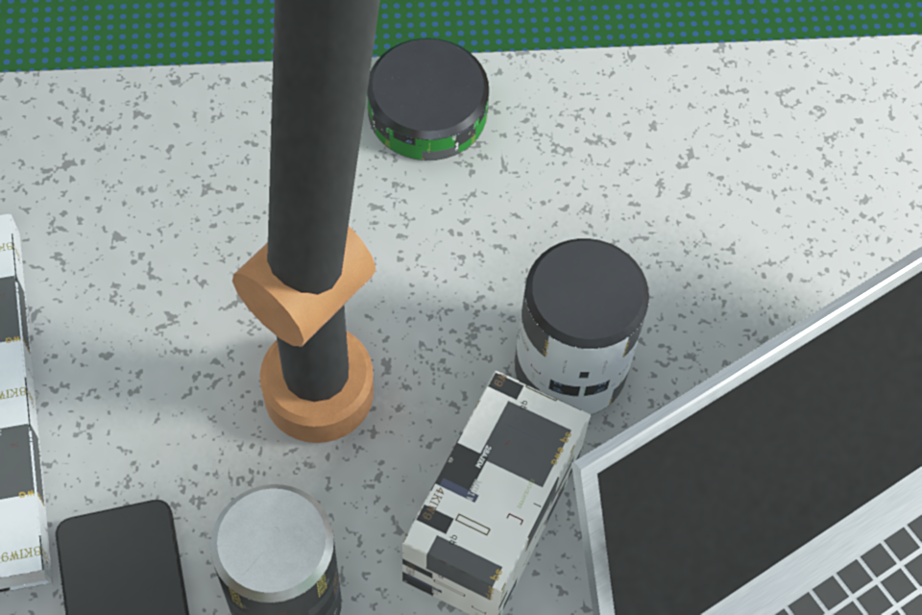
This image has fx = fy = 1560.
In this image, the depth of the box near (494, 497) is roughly 90.0 cm.
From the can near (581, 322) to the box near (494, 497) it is 11.4 cm.
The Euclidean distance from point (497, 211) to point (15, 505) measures 37.1 cm.
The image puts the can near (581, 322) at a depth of 91.3 cm.
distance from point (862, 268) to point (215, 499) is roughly 46.0 cm
